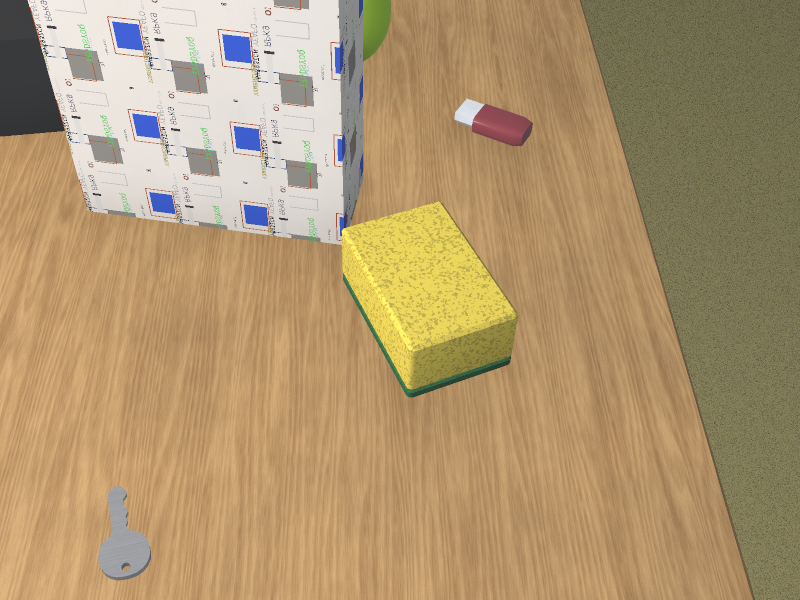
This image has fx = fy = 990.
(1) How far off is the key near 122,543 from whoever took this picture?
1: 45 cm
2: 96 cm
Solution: 1
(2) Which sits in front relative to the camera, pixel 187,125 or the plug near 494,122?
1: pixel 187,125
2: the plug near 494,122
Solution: 1
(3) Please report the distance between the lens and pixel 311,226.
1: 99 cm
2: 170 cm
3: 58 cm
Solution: 3
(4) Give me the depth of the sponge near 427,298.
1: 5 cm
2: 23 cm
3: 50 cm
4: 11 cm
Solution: 3
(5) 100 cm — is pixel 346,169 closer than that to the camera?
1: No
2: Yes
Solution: 2
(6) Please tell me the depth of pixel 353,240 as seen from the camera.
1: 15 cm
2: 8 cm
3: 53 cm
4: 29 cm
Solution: 3
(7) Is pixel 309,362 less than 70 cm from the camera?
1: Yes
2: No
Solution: 1
